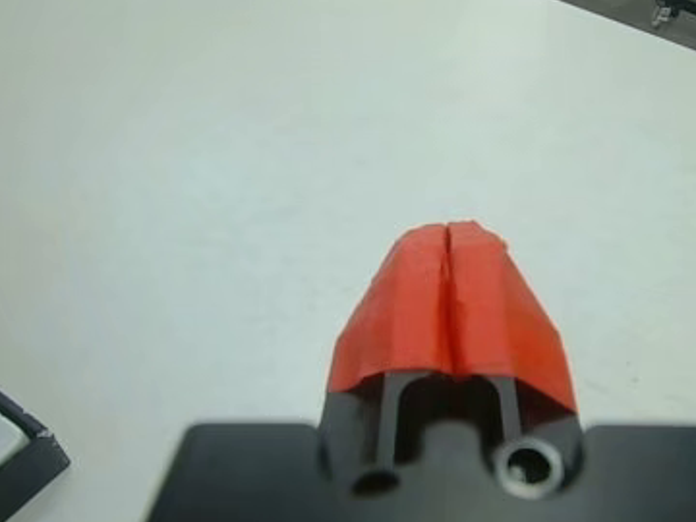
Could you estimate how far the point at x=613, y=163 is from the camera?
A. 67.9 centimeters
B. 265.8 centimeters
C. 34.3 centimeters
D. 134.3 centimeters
C.
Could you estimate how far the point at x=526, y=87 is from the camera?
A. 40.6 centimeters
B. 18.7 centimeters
A.
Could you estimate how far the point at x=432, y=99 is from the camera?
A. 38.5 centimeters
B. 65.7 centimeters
A.
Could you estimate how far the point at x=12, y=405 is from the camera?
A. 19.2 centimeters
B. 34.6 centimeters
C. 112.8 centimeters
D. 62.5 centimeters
A.
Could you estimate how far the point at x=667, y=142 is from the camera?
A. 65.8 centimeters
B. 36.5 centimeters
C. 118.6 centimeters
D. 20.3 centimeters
B.
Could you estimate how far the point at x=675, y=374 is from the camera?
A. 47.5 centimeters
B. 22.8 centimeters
B.
